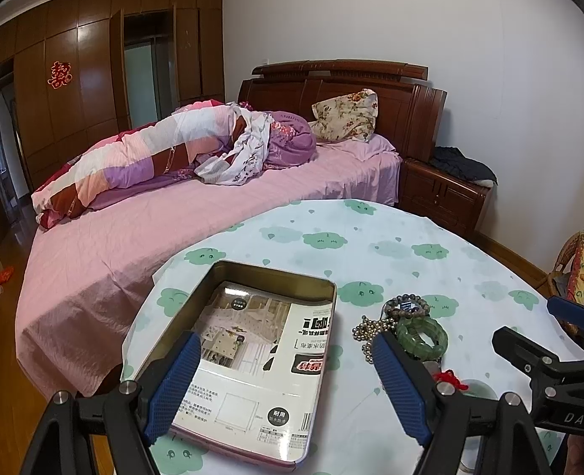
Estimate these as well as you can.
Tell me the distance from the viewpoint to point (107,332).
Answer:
574 millimetres
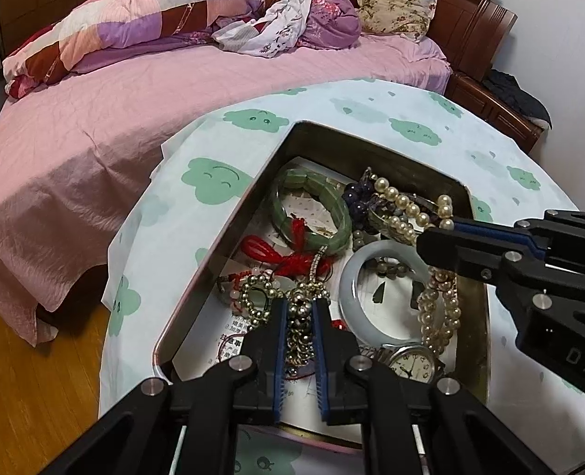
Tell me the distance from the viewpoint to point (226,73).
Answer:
679 millimetres
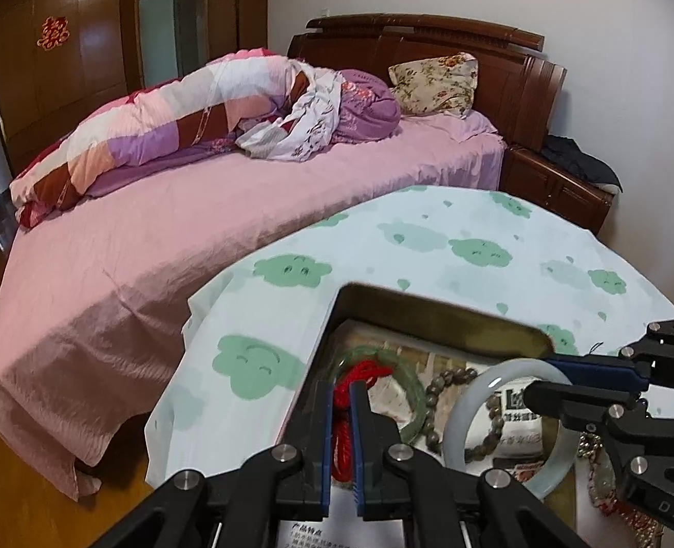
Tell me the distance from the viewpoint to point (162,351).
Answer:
552 millimetres
